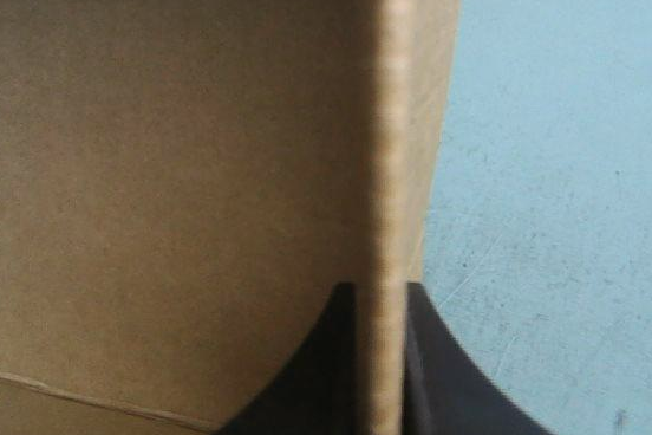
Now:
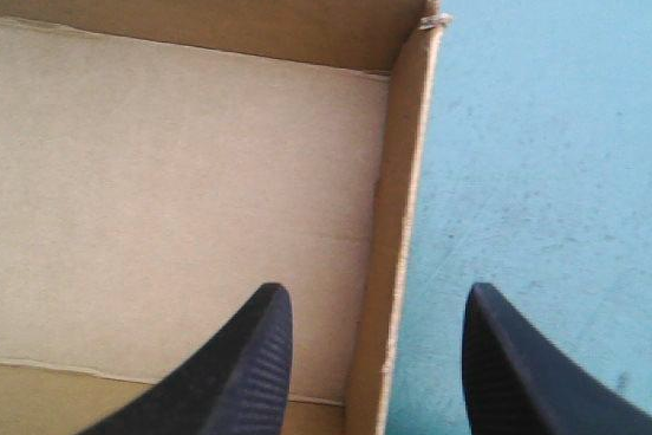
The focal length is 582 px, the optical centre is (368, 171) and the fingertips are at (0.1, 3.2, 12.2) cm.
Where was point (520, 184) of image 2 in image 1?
[528, 226]
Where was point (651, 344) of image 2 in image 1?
[647, 385]
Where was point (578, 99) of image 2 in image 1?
[581, 157]
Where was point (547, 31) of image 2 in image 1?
[555, 97]
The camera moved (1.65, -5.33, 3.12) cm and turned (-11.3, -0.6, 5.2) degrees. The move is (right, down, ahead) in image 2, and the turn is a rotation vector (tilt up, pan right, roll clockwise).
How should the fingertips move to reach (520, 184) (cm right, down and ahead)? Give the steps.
Same point in image 1: (528, 226)
Lens distortion: small
Without the rotation = (528, 226) rotated by (11.3, 0.6, -5.2) degrees = (534, 96)
Disparity in y = 96 − 184 = -88 px
Pixels from centre = 96 − 171 = -75 px
Depth = (focal length × move down − pixels from centre × move ahead) / disparity = (582 × (-5.33) − (-75) × 3.12) / (-88) = (-3102.06 − (-234)) / (-88) = -2868.06 / (-88) = 32.6 cm
Right of the camera = (x − centre x) × depth / focal length = (520 − 368) × 32.6 / 582 = 8.5 cm
Down from the camera = (y − centre y) × depth / focal length = (184 − 171) × 32.6 / 582 = 0.7 cm
Offset = (right, down, depth) − fingertips = (8.5, 0.7, 32.6) − (0.1, 3.2, 12.2) = (8.4, -2.5, 20.4) cm
Between the fingers? no
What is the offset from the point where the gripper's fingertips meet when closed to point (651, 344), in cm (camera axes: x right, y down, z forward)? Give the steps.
Same point in image 1: (647, 385)
Lens distortion: small
Without the rotation = (647, 385) rotated by (11.3, 0.6, -5.2) degrees = (654, 238)
Disparity in y = 238 − 344 = -106 px
Pixels from centre = 238 − 171 = 67 px
Depth = (focal length × move down − pixels from centre × move ahead) / disparity = (582 × (-5.33) − 67 × 3.12) / (-106) = (-3102.06 − 209.04) / (-106) = -3311.1 / (-106) = 31.2 cm
Right of the camera ≈ 15.0 cm
Down from the camera ≈ 9.2 cm
Offset = (right, down, depth) − fingertips = (15.0, 9.2, 31.2) − (0.1, 3.2, 12.2) = (14.9, 6.0, 19.0) cm
Between the fingers? no
